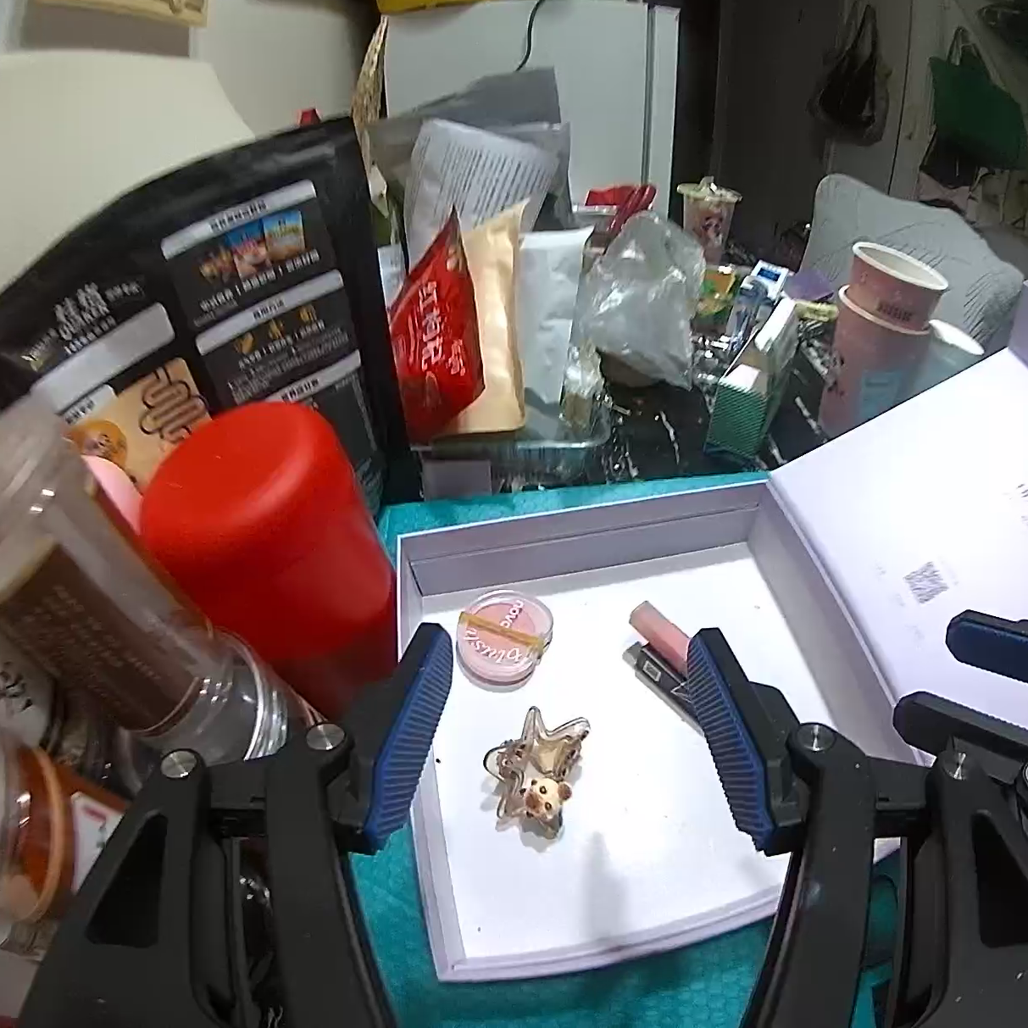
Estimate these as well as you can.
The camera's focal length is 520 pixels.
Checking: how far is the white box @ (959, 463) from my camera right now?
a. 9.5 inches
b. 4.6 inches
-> a
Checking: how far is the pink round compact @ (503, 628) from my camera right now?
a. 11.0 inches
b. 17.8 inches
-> a
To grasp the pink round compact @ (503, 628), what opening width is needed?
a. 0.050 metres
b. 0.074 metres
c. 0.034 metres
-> a
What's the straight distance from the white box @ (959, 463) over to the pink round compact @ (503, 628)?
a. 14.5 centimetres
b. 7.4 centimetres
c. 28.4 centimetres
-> c
